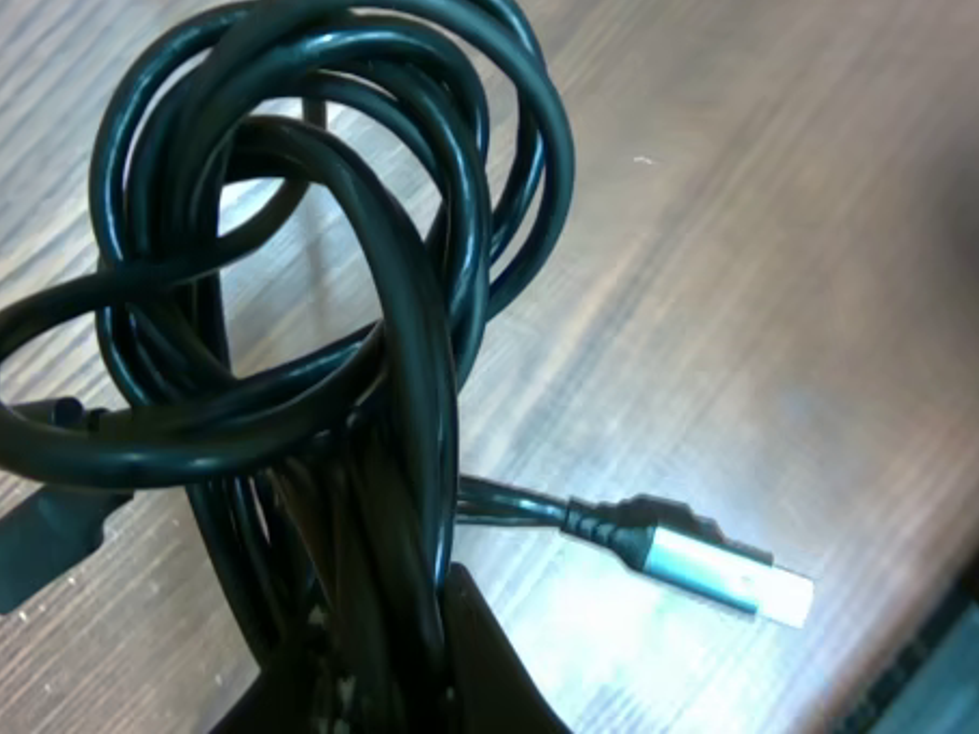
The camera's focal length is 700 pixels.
(1) From this photo, how wide is the plug @ 665,540? No need to be exact. Tell me briefly.
Solution: Approximately 3 cm.
